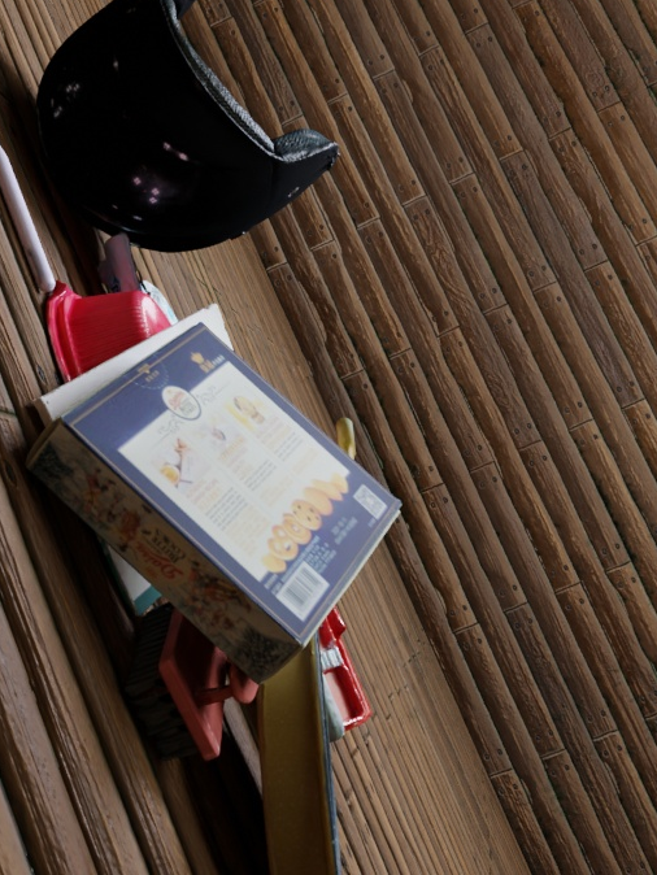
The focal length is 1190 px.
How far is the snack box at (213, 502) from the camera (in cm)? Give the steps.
Edges: (83, 398), (322, 623)
True size across the view ≈ 19.7 cm
Apparent size = √((322 − 83)² + (623 − 398)²) = 328 px
Depth = focal length × true size ÷ apparent size = 1190 × 19.7 ÷ 328 = 71.5 cm
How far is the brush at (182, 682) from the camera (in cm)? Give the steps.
Edges: (156, 604), (213, 760)
True size across the view ≈ 10.0 cm
Apparent size = √((213 − 156)² + (760 − 604)²) = 166 px
Depth = focal length × true size ÷ apparent size = 1190 × 10.0 ÷ 166 = 71.7 cm
